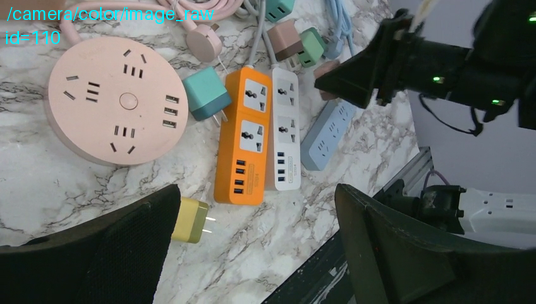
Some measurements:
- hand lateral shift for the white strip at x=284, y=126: 1.1in right.
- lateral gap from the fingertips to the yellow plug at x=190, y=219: 2.7in left.
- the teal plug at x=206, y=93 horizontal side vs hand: Left.
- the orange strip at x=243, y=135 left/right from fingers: 0.9in left.
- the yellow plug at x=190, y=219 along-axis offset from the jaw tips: 1.6in.
